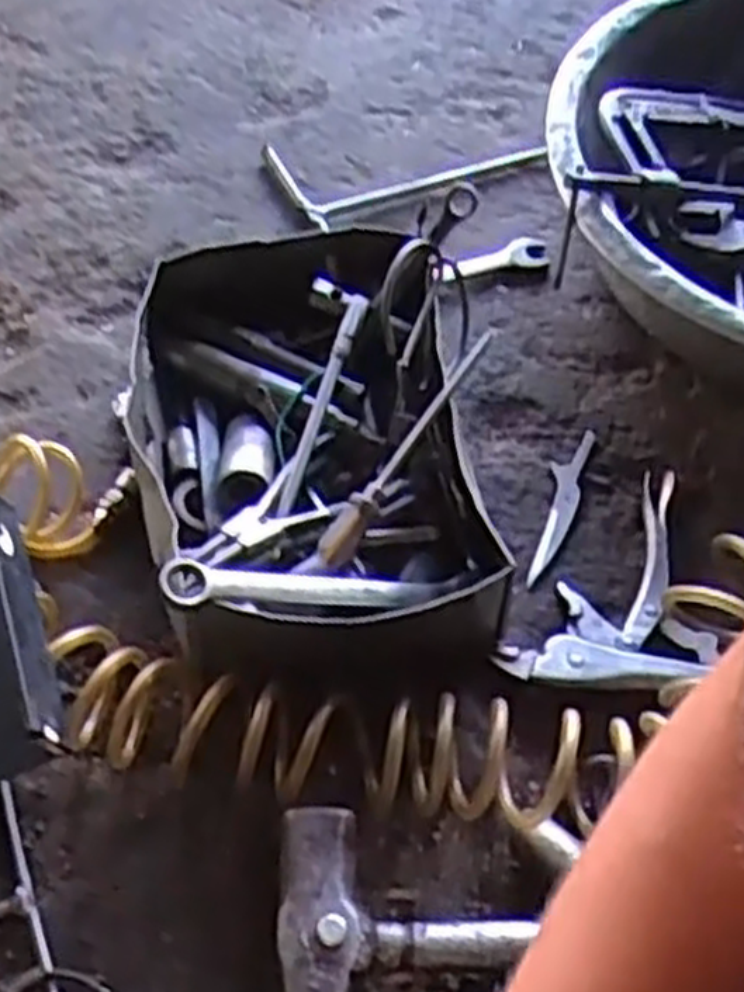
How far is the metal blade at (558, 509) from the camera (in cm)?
79.1
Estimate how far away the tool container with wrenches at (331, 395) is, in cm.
75.5
